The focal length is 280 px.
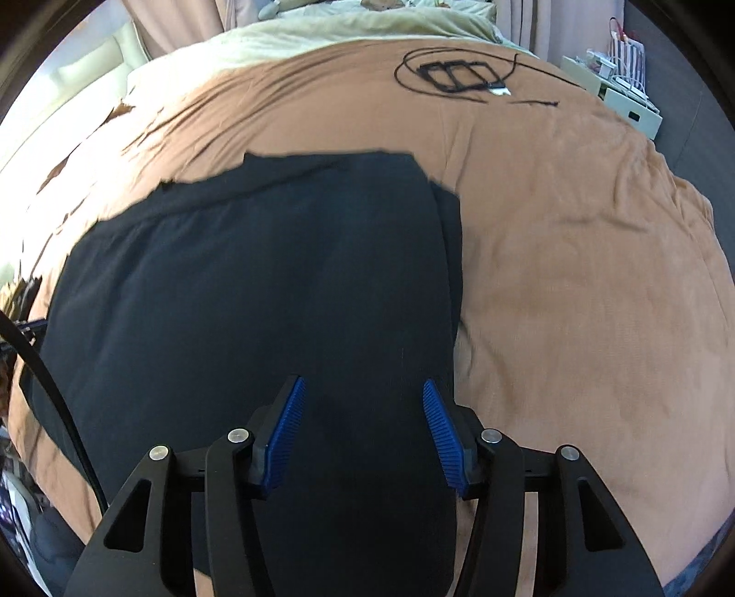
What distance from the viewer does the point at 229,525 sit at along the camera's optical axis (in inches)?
1.66

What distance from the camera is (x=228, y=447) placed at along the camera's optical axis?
6.7 cm

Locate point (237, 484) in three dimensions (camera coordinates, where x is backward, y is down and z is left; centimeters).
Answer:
(-5.5, 4.2, 3.1)

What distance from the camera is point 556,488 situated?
53 mm

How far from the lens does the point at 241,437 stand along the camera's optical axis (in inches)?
2.85

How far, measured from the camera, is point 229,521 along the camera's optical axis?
4.3cm

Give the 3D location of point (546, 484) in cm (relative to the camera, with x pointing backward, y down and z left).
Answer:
(-6.0, 5.1, -5.3)

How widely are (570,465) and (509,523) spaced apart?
0.030m

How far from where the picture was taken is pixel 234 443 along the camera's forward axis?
6.9 cm

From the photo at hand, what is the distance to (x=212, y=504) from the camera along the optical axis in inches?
1.83

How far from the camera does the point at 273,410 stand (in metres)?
0.089
